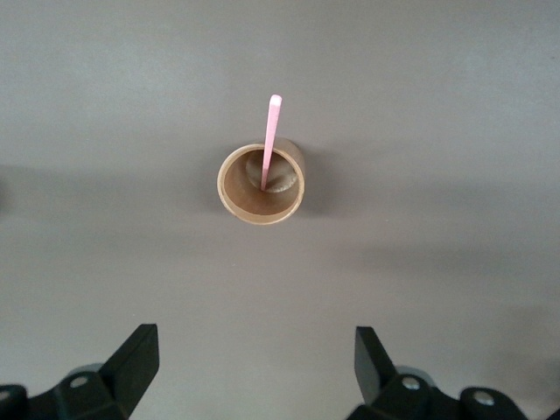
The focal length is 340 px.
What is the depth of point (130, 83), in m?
0.432
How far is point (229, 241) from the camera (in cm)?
48.1
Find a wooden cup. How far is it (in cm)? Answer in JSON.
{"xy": [255, 206], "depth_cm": 37.7}
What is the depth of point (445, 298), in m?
0.477
